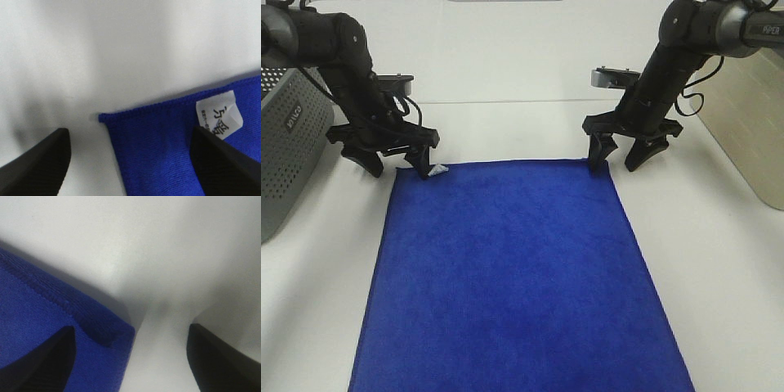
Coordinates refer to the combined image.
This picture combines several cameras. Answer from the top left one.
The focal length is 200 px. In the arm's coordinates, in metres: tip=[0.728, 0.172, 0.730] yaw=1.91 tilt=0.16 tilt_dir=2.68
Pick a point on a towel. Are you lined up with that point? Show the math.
Towel: at (163, 147)
Where the gripper would land: (129, 141)
Error right in the picture ≈ 0.020 m
Error up in the picture ≈ -0.003 m
Picture right, in the arm's axes = (cos(yaw), sin(yaw)) = (cos(1.91), sin(1.91)) = (-0.333, 0.943)
Picture up, in the arm's axes = (-sin(yaw), cos(yaw)) = (-0.943, -0.333)
Move = error right × picture right + error up × picture up = 0.020 × (-0.333, 0.943) + (-0.003) × (-0.943, -0.333) = (-0.004, 0.020) m
Goal = tip + move = (0.728, 0.172) + (-0.004, 0.020) = (0.724, 0.192) m
Length of the move = √((-0.004)² + 0.020²) = 0.02040 m
Lined up (within 0.02 m)? 0.02040 ≥ 0.02, so no
